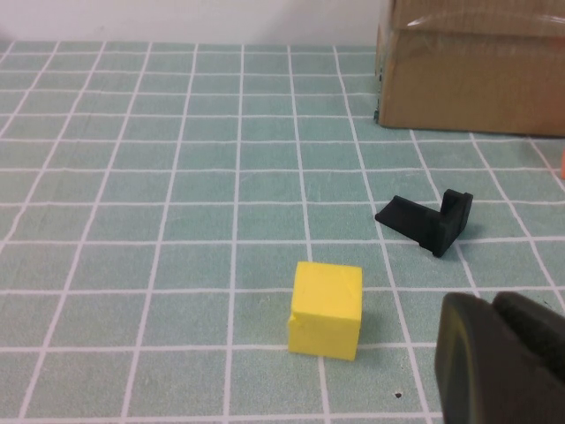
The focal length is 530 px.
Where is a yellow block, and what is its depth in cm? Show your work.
Pixel: (326, 309)
Opposite edges: (320, 356), (332, 264)
Size in the image = sqrt((332 - 320)^2 + (356 - 264)^2) = 93 px
True size: about 4.8 cm
Distance = focal length * true size / size in the image = 530 * 4.8 / 93 = 27.4 cm
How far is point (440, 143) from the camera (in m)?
0.435
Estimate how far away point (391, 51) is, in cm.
41.0
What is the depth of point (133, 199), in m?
0.379
